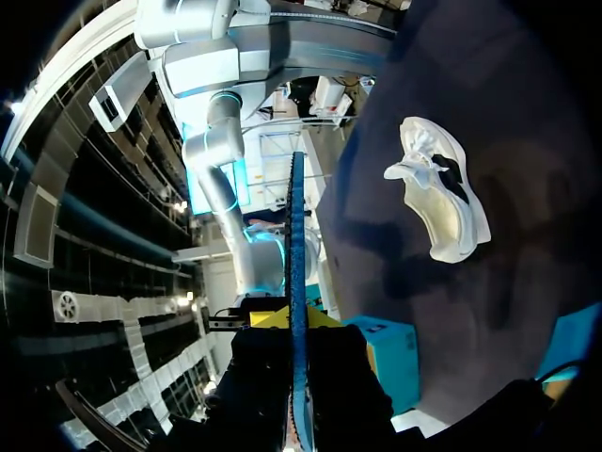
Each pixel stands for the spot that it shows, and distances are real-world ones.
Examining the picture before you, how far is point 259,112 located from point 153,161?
4.121 m

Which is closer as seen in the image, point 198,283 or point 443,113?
point 443,113

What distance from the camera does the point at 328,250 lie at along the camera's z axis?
1.117m

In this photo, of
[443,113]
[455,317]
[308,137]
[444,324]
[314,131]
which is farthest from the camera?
[308,137]

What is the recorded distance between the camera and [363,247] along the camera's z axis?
704 mm

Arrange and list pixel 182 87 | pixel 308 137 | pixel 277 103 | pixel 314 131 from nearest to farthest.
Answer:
pixel 182 87 → pixel 277 103 → pixel 314 131 → pixel 308 137

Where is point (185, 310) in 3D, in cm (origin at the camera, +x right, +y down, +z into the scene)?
(-390.1, 273.8, 563.6)

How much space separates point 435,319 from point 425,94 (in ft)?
1.660

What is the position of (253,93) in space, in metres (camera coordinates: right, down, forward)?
(-0.171, -0.508, 0.599)

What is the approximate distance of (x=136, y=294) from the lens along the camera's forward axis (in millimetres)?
3874

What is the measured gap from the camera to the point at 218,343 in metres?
5.619

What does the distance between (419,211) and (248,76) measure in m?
0.646

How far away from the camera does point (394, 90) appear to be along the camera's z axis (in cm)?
36.3

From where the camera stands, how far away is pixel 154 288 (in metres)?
4.624

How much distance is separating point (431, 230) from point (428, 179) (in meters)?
0.091

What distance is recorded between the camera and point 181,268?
5.757 meters

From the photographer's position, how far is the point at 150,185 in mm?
4583

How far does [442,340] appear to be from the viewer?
0.326m

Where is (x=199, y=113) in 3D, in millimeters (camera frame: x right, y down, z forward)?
(-382, -448, 597)

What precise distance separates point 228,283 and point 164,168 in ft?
14.083

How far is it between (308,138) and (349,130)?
5.012ft

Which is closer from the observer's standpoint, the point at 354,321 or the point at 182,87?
the point at 182,87

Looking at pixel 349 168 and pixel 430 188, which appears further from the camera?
pixel 349 168
